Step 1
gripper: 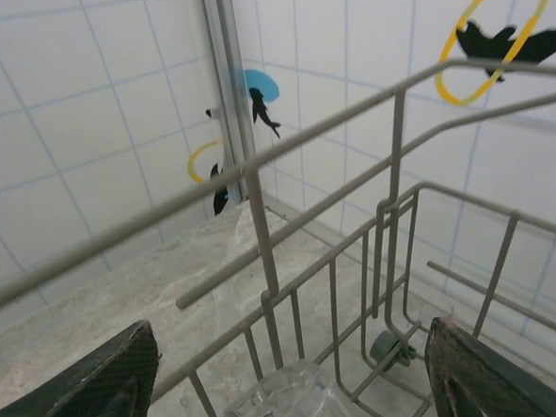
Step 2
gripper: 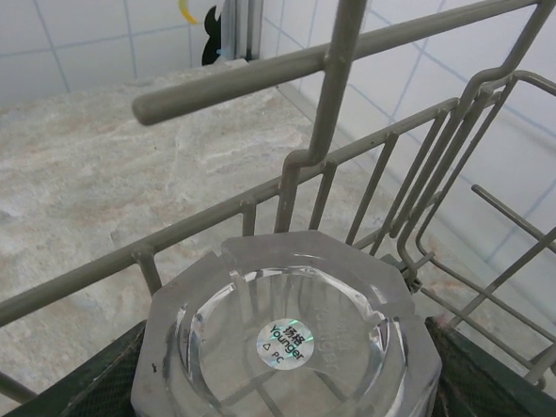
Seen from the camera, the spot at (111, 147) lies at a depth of 14 in.
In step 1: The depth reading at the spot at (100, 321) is 16 in.
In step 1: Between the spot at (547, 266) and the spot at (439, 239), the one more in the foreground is the spot at (547, 266).
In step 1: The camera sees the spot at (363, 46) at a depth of 14 in.
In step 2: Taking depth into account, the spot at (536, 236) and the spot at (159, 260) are 11 in apart.
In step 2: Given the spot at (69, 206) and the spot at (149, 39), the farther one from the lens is the spot at (149, 39).
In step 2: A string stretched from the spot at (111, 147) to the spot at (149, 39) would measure 8 in.
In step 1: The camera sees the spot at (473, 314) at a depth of 14 in.
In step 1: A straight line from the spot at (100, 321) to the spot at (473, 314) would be 15 in long.
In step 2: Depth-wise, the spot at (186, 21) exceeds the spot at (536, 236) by 8 in.
